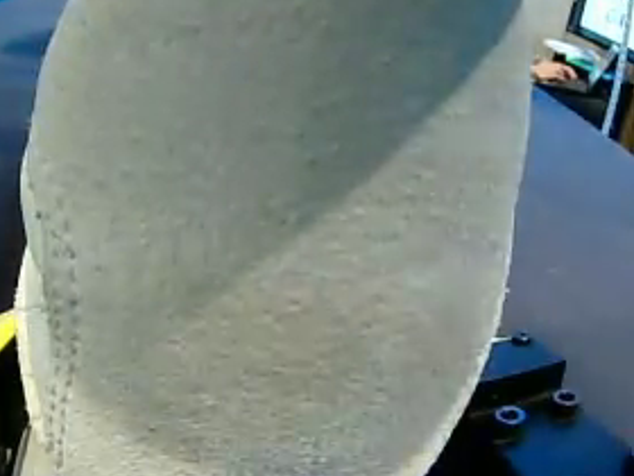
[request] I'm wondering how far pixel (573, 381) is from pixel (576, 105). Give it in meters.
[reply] That's roughly 1.888 meters.
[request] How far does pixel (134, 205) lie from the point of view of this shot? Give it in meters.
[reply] I'd estimate 0.048 meters.
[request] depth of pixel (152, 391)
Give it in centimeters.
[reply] It's roughly 5.5 centimeters from the lens.
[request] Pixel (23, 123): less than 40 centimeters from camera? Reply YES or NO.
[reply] YES
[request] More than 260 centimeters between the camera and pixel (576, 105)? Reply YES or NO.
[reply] NO
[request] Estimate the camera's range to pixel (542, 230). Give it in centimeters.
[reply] I'd say 24.2 centimeters.
